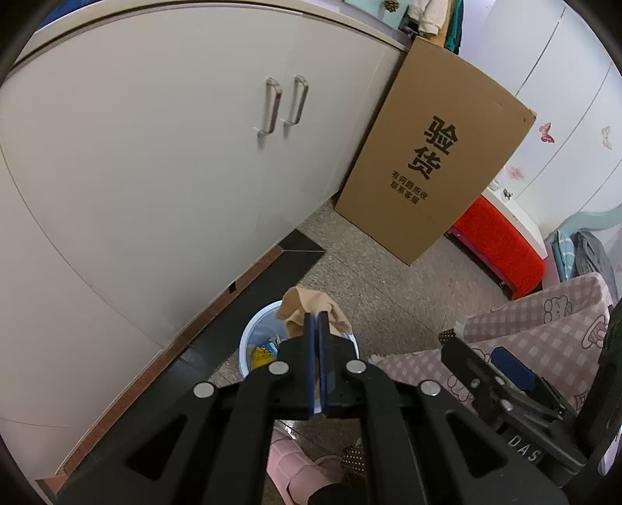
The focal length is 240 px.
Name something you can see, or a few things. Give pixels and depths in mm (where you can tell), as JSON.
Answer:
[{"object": "pale blue trash bin", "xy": [252, 334]}, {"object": "crumpled beige cloth", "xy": [307, 309], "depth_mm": 131}]

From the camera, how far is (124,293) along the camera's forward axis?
0.299 m

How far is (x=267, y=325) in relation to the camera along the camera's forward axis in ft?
1.829

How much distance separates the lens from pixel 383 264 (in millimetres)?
992

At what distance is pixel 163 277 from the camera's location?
380 mm

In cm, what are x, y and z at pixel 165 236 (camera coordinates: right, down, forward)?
(-23.2, -3.6, 32.4)

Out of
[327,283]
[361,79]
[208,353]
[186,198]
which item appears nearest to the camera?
[186,198]

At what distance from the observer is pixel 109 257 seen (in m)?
0.236

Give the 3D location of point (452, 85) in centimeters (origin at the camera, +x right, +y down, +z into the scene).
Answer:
(41.4, -51.7, 47.5)

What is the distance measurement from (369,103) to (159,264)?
0.714 metres

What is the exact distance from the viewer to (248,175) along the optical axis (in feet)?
1.359

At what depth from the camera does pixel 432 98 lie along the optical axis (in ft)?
1.788

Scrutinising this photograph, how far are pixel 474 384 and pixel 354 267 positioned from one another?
85.3 cm

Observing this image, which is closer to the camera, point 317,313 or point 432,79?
point 317,313

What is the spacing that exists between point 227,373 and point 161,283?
37.5 cm

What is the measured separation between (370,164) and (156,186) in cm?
76.7

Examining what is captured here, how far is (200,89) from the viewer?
0.658 feet

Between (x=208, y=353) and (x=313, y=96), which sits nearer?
(x=313, y=96)
